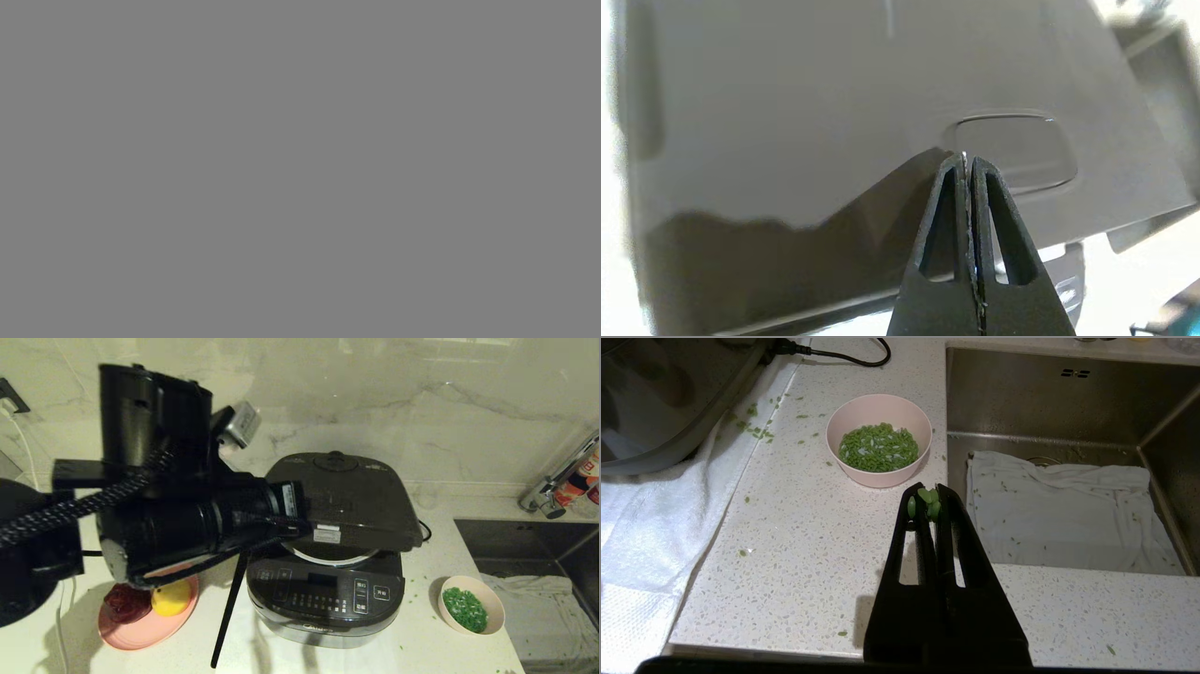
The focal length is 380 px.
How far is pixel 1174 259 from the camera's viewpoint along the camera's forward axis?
58.6cm

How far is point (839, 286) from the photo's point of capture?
0.362 feet

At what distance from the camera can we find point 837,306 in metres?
0.107

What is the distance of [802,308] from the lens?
10.8cm

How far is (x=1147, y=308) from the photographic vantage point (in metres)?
0.526

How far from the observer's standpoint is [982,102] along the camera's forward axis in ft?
0.520

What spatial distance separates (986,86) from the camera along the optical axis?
0.537ft
